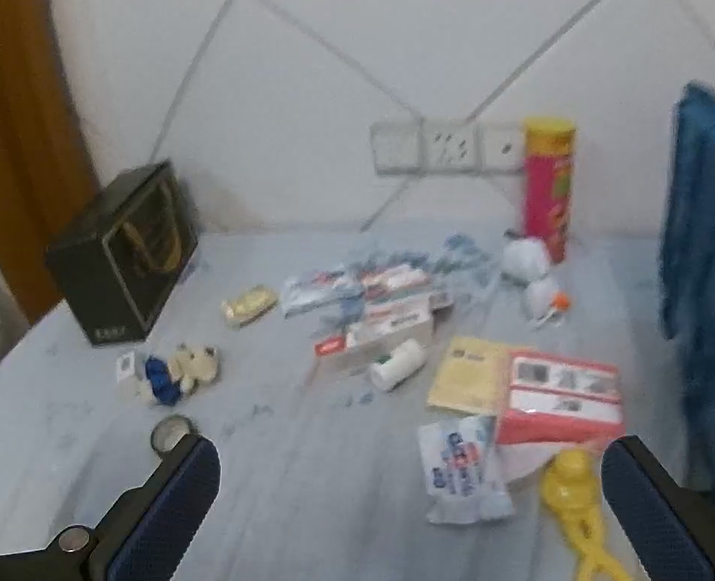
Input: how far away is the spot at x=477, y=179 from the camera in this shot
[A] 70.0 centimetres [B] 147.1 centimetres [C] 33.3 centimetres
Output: A
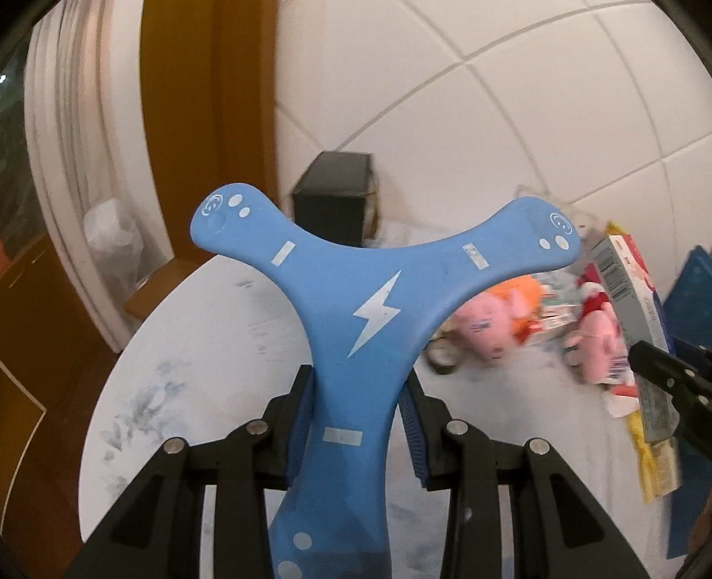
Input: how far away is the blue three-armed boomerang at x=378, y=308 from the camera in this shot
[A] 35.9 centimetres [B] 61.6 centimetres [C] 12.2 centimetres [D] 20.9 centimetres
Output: C
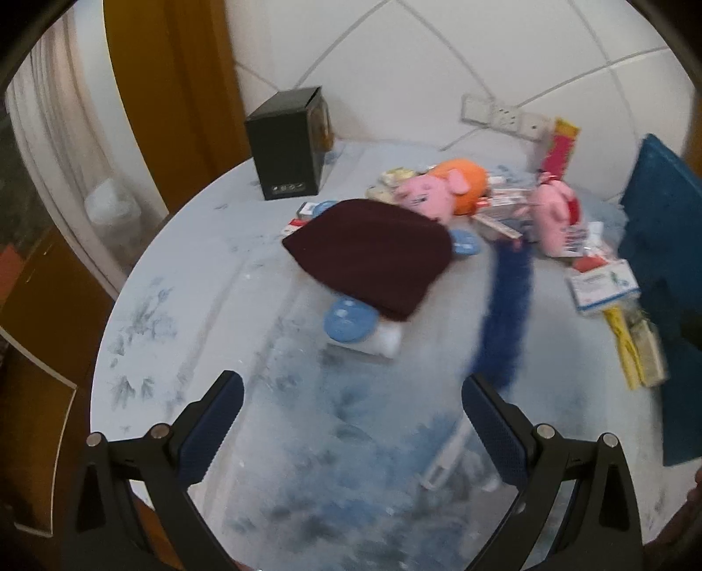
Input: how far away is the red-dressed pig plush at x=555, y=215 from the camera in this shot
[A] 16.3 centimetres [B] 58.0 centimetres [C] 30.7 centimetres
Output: C
